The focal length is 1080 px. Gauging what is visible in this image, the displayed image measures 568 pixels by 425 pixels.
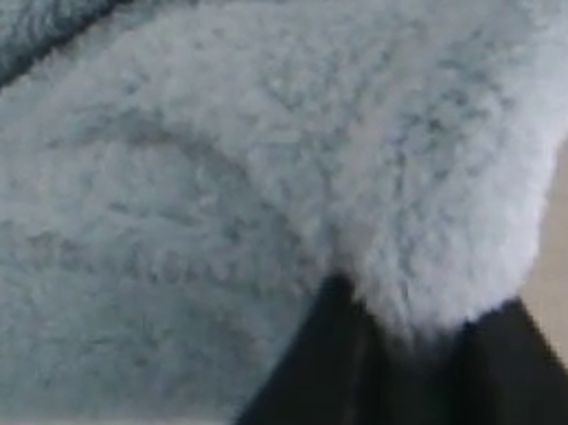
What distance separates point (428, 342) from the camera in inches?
3.93

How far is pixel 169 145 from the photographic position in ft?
0.45

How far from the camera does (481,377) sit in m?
0.09

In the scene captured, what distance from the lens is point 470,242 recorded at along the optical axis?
10.4cm

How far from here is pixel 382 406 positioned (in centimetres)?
9.5

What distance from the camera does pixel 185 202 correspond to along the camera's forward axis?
5.33 inches
